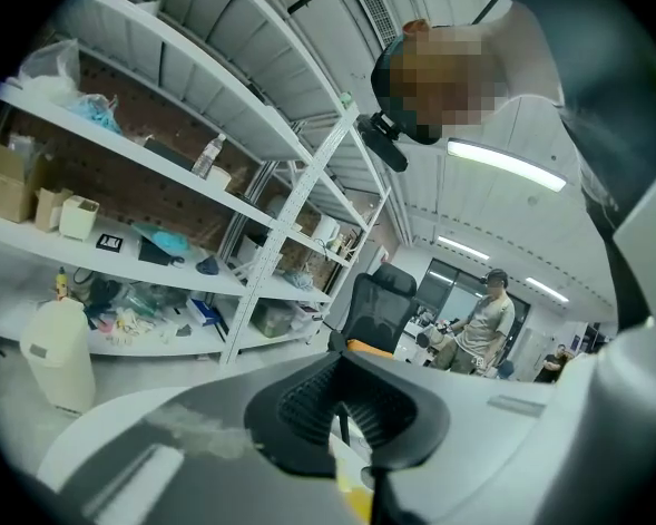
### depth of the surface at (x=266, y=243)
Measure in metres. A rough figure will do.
Around 0.88 metres.

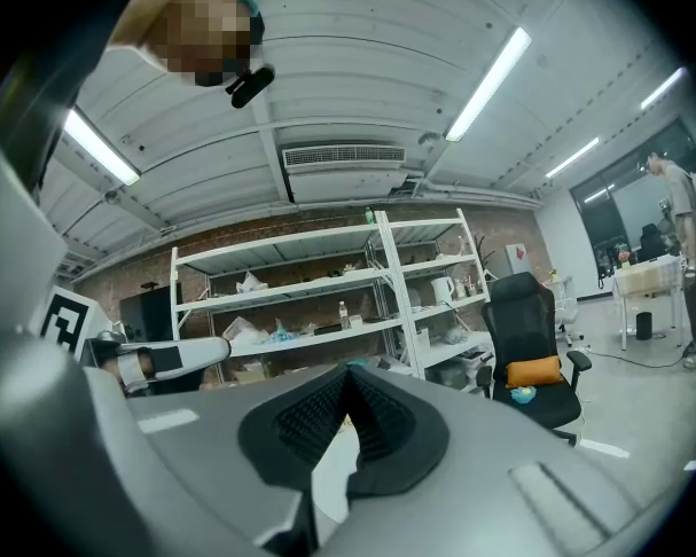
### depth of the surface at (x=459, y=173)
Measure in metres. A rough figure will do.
Around 2.19 metres.

